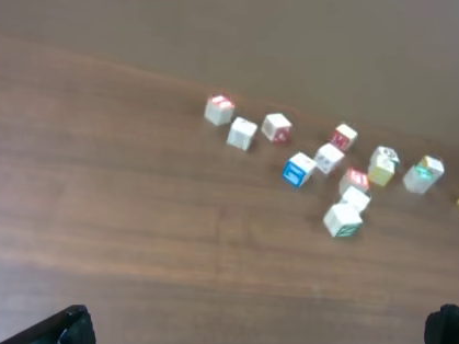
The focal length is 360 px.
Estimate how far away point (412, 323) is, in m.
0.387
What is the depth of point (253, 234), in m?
0.403
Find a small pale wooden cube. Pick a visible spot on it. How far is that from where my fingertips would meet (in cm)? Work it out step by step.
Where the fingertips would meet: at (262, 323), depth ~ 9.5 cm
Small pale wooden cube: at (329, 155), depth ~ 51.7 cm
Ahead = object depth - fingertip depth = 51.7 - 9.5 = 42.2 cm
Right of the fingertips ~ 9.2 cm
Down from the fingertips ~ -9.6 cm
Distance = sqrt(ahead**2 + right**2 + down**2) = sqrt(42.2**2 + 9.2**2 + (-9.6)**2) = 44.2 cm
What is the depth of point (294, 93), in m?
0.634
